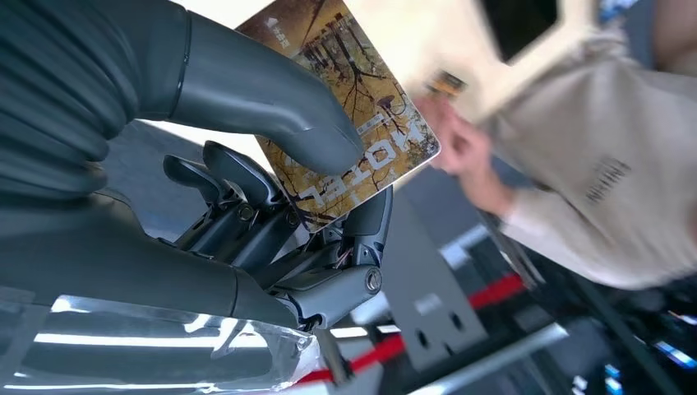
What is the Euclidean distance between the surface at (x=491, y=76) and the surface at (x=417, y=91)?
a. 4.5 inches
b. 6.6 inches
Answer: a. 4.5 inches
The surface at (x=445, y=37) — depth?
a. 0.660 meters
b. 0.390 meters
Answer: b. 0.390 meters
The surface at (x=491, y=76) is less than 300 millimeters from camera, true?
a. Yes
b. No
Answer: b. No
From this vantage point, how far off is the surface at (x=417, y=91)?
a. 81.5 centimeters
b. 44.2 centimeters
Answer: b. 44.2 centimeters
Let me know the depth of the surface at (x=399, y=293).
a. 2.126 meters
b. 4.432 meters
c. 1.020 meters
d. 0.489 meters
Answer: c. 1.020 meters
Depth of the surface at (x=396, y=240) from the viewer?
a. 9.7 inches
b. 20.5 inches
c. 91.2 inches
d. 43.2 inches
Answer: d. 43.2 inches
